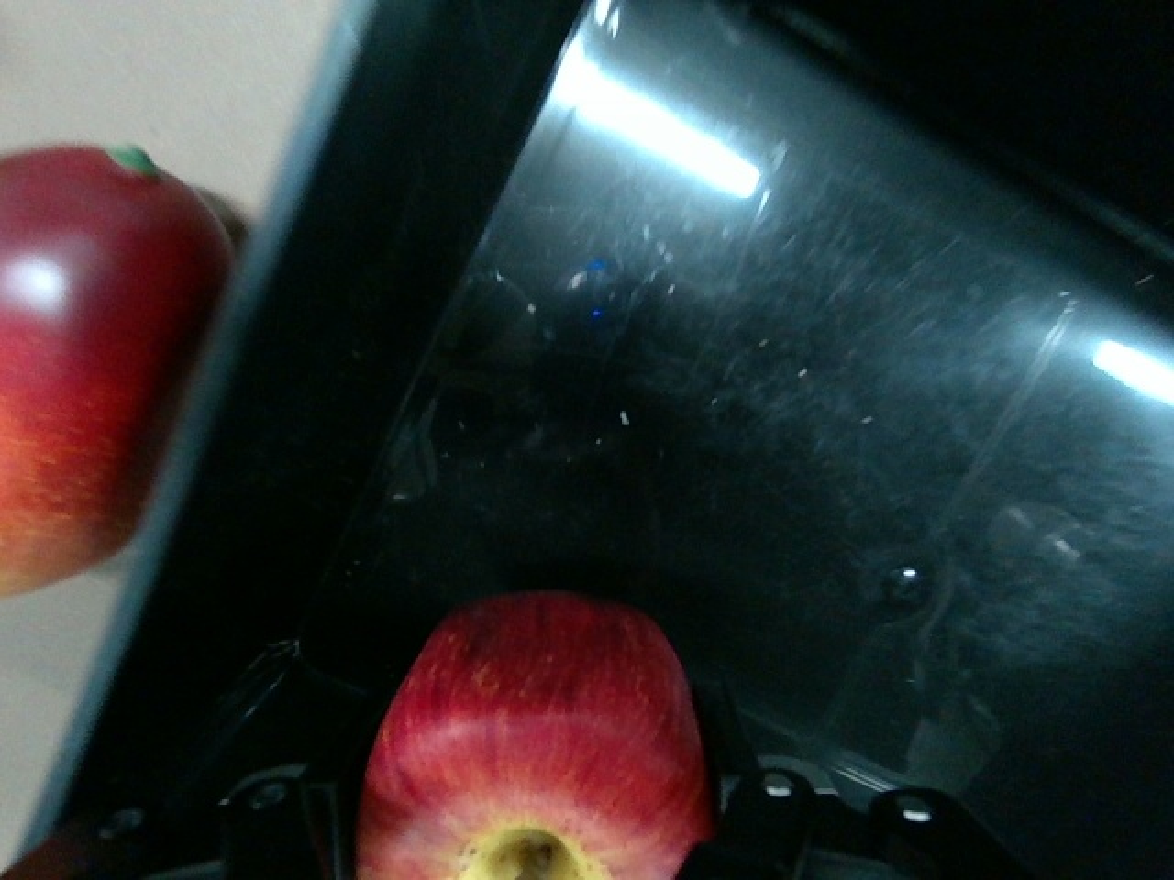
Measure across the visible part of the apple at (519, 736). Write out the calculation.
True span ≈ 5.6 cm
Edges: (376, 736), (699, 736)
Apparent span = 699 - 376 = 323 px
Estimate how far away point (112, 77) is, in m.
0.17
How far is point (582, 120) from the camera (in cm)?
17.1
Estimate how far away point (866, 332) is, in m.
0.19
